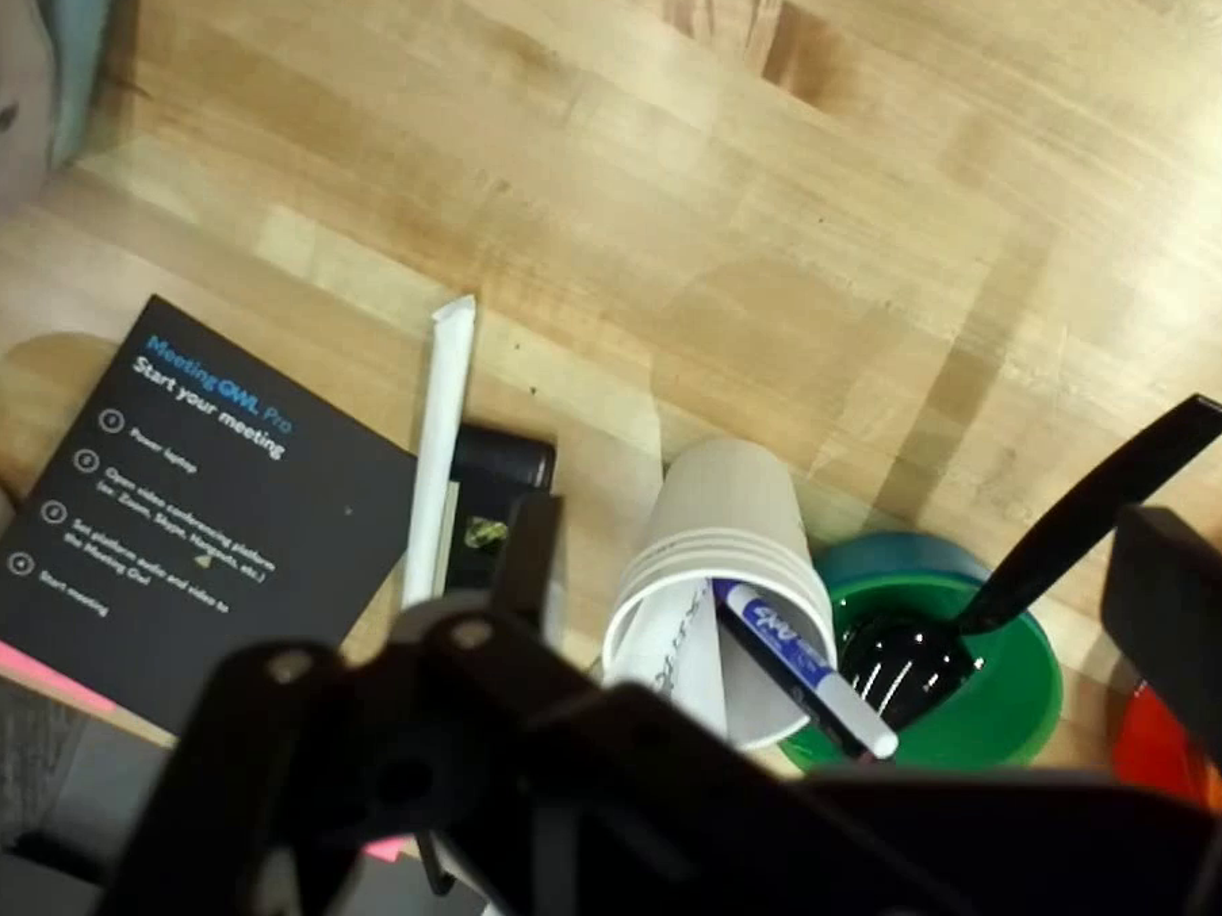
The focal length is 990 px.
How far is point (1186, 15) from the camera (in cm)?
32.8
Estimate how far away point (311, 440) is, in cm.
42.9
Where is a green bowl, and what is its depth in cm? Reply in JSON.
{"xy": [912, 573], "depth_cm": 37.9}
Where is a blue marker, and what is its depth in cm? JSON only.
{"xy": [757, 627], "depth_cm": 33.9}
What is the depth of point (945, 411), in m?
0.401
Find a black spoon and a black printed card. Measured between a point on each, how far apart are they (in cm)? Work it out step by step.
Black spoon: at (907, 667), depth ≈ 41.2 cm
Black printed card: at (203, 539), depth ≈ 43.3 cm
Gap in the image plane ≈ 30.6 cm
Depth gap = 43.3 - 41.2 = 2.1 cm
Total distance = √(gap in the image plane² + depth gap²) = √(30.6² + 2.1²) = 30.7 cm
